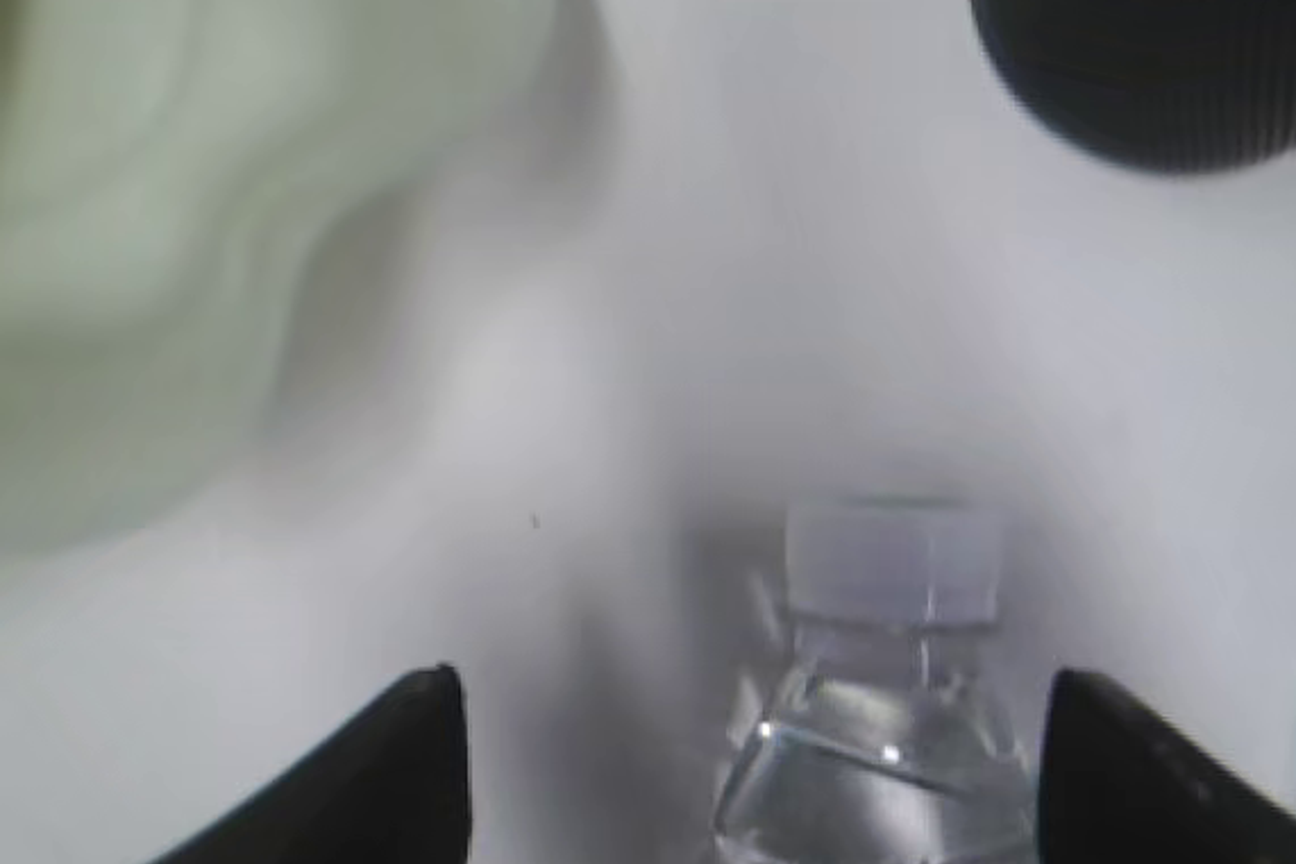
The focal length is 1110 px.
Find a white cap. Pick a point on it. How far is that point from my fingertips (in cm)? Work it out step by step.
Where the fingertips would meet: pixel (752, 780), depth ≈ 12.0 cm
White cap: pixel (886, 561), depth ≈ 20.5 cm
Ahead = object depth - fingertip depth = 20.5 - 12.0 = 8.5 cm
Right of the fingertips ≈ 2.7 cm
Down from the fingertips ≈ -1.5 cm
Total distance = √(ahead² + right² + down²) = √(8.5² + 2.7² + (-1.5)²) = 9.0 cm
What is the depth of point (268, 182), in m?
0.197
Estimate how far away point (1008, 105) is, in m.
0.211
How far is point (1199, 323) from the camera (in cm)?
21.2
